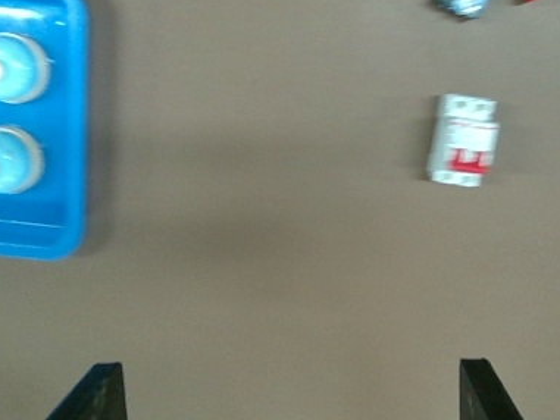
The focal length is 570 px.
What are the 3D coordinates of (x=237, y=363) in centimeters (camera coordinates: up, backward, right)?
(-15.8, -61.1, -4.3)

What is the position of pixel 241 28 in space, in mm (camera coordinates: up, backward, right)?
(167, -515, -35)

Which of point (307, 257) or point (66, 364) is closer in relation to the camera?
point (307, 257)

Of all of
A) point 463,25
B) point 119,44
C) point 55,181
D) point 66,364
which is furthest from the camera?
point 66,364

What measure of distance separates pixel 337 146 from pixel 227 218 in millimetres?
130

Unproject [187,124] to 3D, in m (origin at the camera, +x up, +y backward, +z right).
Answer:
(0.082, -0.546, -0.087)

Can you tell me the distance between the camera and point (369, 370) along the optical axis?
1.956 ft

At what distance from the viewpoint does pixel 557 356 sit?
56.9cm

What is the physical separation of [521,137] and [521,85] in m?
0.05

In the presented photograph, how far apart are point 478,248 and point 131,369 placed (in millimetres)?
380

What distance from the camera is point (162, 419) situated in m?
0.64

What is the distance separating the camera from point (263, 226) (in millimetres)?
565

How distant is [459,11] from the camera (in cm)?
46.4

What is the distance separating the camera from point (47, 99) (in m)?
0.55

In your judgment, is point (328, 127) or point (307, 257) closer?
point (328, 127)

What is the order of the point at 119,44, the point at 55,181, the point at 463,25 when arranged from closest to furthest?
the point at 463,25, the point at 119,44, the point at 55,181

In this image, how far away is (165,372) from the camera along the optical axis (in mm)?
623

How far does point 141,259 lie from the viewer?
590 mm

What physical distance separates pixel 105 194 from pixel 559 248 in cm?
44.9

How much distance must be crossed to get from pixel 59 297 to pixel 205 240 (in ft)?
0.55

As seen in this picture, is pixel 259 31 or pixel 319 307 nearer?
pixel 259 31

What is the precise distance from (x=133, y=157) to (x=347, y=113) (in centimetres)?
21.2

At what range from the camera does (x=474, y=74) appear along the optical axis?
0.50 metres
